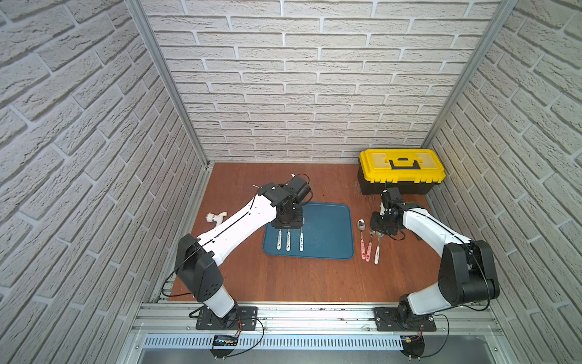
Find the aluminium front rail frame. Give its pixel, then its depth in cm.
(277, 328), 74.5 cm
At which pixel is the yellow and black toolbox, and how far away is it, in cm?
(380, 172), 97.7 cm
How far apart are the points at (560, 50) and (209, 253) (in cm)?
98.0
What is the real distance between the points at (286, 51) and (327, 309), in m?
0.960
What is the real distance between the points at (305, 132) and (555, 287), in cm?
99.4
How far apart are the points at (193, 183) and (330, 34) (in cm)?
93.2
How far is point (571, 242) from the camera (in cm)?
54.1
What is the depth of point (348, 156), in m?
1.231
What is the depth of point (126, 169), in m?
0.691
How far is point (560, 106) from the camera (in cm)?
55.9
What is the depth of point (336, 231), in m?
0.963
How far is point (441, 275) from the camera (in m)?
0.489
